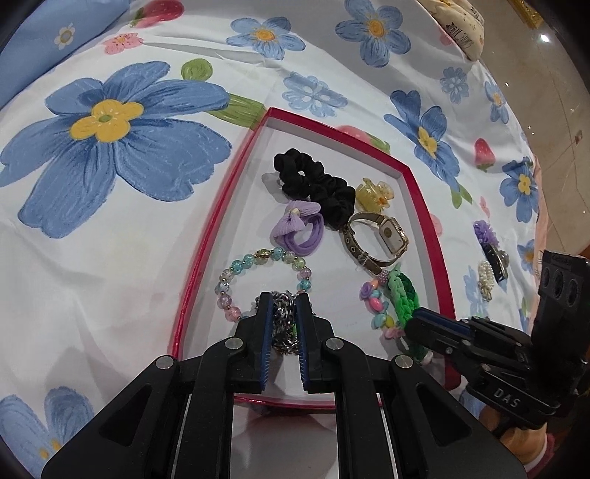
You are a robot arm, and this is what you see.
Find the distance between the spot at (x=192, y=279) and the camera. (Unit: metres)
Depth: 0.113 m.
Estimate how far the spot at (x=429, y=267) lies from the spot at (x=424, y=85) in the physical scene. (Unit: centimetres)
Estimated: 46.9 cm.
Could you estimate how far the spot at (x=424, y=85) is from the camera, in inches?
Maybe 14.5 in.
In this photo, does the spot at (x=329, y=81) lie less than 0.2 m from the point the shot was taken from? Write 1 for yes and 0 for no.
0
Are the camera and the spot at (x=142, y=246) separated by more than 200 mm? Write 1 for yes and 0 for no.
0
